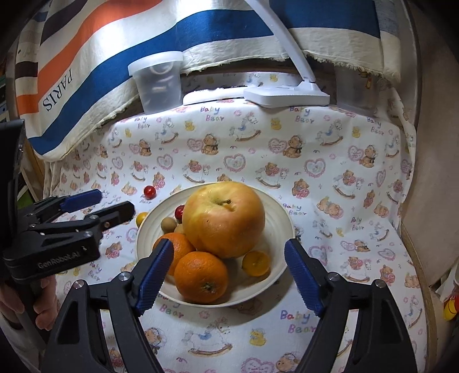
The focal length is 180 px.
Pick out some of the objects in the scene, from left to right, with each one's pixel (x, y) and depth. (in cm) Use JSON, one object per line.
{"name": "red cherry tomato", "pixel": [149, 192], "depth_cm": 30.4}
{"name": "translucent plastic cup", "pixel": [156, 76], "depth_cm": 22.9}
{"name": "small brown longan", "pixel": [168, 225], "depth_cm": 22.0}
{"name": "red cherry tomato", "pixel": [178, 213], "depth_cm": 24.4}
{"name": "white round plate", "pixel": [279, 228], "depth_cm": 21.3}
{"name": "white desk lamp", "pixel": [307, 92], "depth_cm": 21.4}
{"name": "translucent plastic cup", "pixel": [357, 92], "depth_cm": 19.0}

